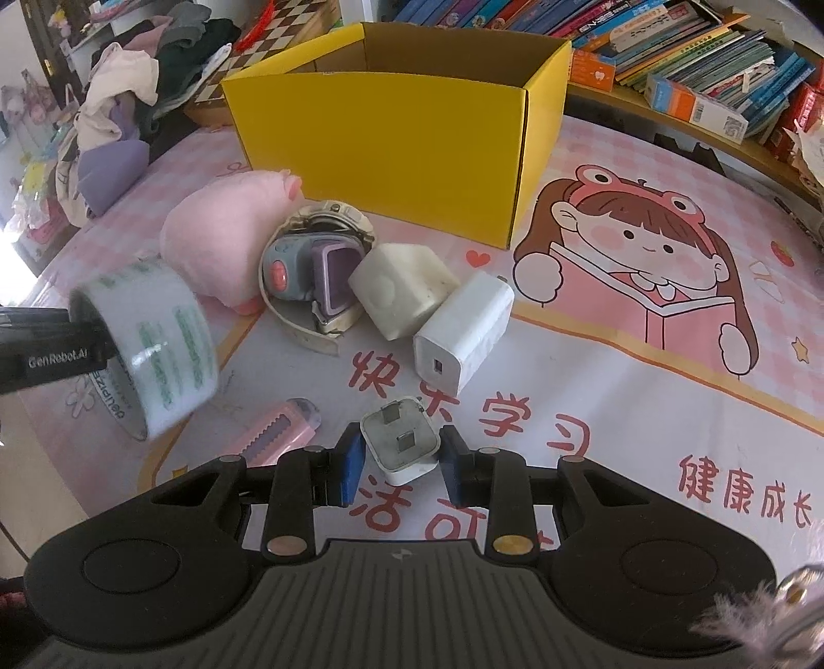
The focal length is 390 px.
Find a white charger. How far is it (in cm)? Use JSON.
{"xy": [456, 340], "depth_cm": 16.9}
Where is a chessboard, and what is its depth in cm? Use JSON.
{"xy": [296, 21], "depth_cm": 40.8}
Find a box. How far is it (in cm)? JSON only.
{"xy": [593, 70], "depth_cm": 34.7}
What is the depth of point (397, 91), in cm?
19.2
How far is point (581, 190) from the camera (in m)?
0.296
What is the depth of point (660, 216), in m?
0.274
